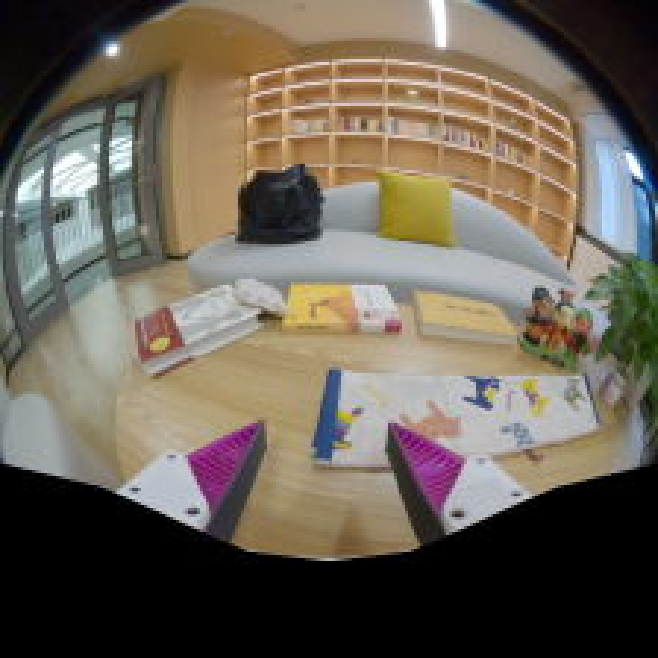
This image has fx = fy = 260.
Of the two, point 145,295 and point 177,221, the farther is point 177,221.
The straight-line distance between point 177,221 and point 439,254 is 2.1 metres.
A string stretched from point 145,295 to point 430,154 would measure 2.9 metres.
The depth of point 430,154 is 2.0 metres.
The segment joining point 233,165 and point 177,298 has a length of 1.7 metres.
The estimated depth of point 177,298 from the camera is 1.5 metres.
